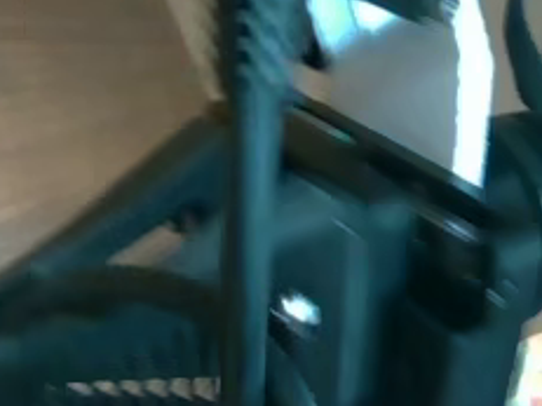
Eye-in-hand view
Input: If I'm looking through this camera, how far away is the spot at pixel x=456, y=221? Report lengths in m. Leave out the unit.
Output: 0.151
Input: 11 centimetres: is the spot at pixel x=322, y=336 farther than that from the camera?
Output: Yes
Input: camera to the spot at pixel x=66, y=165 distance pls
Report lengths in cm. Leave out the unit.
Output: 68.2
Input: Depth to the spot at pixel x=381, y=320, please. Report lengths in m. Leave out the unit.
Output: 0.155
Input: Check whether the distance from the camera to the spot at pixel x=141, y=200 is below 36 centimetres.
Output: Yes
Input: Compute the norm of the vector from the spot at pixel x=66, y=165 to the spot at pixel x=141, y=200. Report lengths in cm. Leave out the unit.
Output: 54.0
